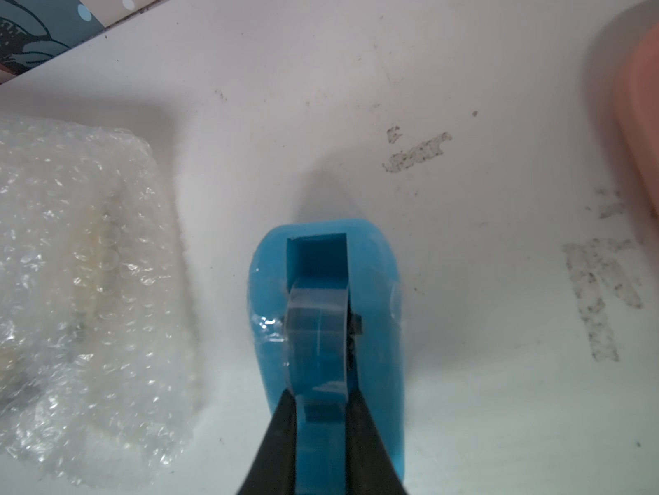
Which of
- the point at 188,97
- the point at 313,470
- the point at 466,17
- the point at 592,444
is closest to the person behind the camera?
the point at 313,470

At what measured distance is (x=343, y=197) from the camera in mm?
137

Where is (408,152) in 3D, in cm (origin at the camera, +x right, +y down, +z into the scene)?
(3.8, -4.3, 13.4)

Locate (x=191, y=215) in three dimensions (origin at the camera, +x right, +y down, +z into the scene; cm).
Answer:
(-7.6, -1.6, 15.0)

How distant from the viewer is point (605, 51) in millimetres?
123

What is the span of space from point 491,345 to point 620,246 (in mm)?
63

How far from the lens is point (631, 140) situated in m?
0.114

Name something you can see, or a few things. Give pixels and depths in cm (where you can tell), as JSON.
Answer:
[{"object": "blue tape dispenser", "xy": [379, 300], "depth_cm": 9.0}, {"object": "clear tape roll", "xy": [314, 312]}]

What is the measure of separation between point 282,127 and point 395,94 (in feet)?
0.195

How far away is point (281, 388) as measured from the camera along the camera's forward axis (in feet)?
0.328

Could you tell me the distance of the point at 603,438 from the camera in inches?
4.30

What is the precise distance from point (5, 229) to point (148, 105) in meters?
0.094

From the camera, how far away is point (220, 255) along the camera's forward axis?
0.145 meters

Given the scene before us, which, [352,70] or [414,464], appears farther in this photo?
[352,70]

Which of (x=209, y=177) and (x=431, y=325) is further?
(x=209, y=177)

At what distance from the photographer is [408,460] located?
0.120 meters

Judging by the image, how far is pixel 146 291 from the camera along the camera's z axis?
133 mm

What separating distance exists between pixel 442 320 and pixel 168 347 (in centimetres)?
12.7
